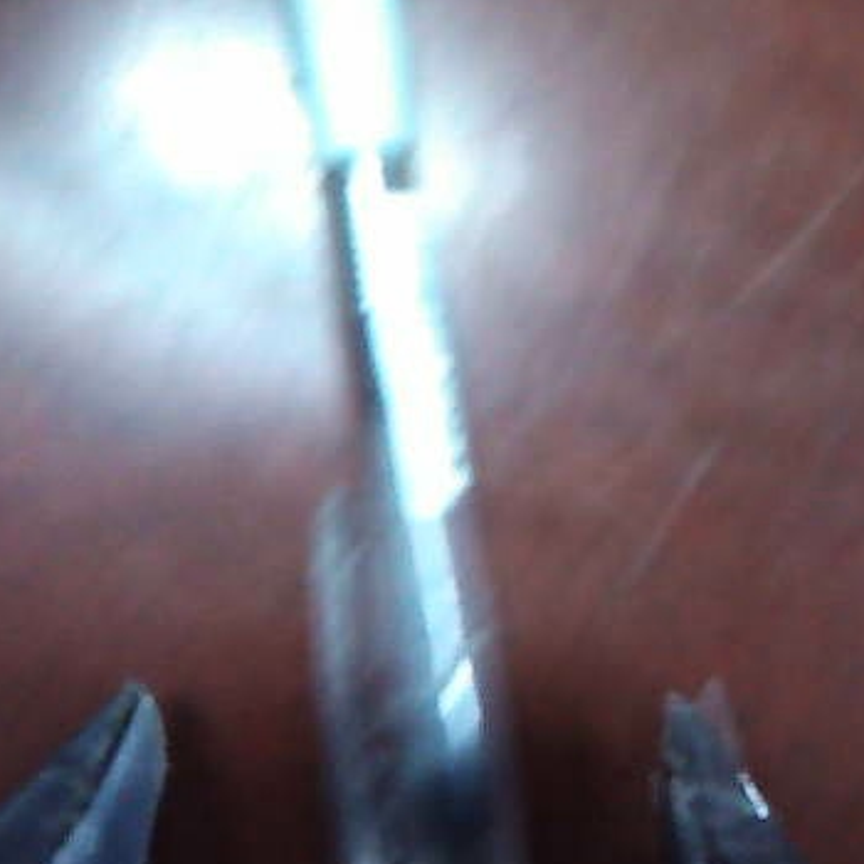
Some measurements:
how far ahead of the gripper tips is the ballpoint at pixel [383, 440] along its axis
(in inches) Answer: 1.0
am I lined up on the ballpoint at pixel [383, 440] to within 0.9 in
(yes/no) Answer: yes
